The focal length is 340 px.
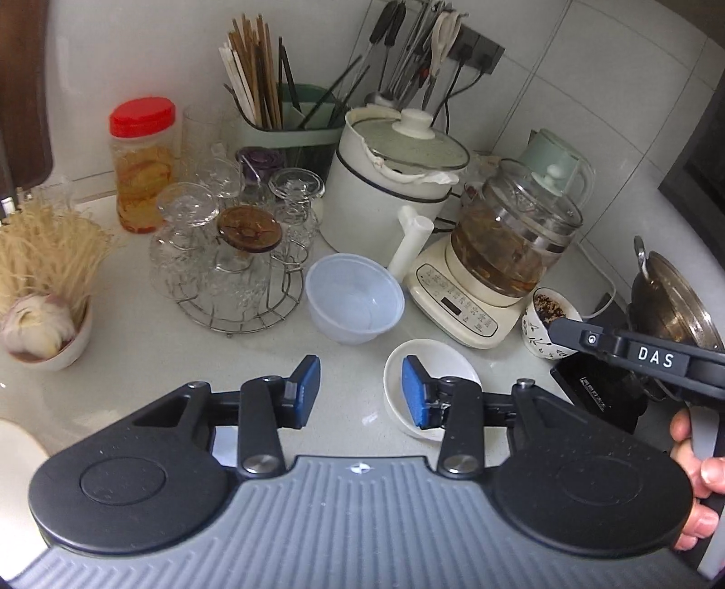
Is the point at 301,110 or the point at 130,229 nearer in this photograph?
the point at 130,229

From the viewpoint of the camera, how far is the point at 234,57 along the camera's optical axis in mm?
309

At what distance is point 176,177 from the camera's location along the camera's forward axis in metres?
0.406

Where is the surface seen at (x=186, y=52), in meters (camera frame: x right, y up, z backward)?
(-0.240, 0.319, -0.336)

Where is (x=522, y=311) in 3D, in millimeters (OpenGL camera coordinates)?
(259, -40, -510)

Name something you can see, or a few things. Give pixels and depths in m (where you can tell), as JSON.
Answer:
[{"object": "small white ceramic bowl", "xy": [435, 363]}, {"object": "translucent plastic bowl", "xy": [355, 298], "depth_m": 0.440}, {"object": "white cooker", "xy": [390, 181], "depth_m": 0.393}, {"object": "red-lidded jar", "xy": [142, 163], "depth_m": 0.348}]

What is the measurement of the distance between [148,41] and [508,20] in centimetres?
77.8

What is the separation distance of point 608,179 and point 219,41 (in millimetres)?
997

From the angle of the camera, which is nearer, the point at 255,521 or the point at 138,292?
the point at 255,521

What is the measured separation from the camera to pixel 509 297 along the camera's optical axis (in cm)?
47.2

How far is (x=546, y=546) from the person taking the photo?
36 mm

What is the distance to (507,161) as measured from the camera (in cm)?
43.3

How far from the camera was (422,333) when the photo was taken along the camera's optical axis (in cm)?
45.3

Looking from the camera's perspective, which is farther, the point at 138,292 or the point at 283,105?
the point at 283,105

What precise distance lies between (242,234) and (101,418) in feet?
0.765

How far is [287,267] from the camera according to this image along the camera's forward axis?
439 millimetres

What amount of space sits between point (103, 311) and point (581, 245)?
1123 mm

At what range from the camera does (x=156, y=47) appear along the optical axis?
30.3 centimetres
